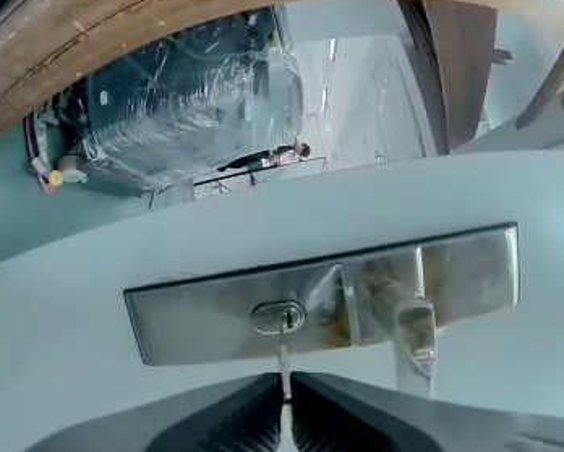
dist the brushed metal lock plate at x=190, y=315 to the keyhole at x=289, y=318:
7 cm.
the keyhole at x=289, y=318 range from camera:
15 cm.
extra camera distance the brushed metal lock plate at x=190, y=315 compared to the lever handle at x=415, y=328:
4 cm.
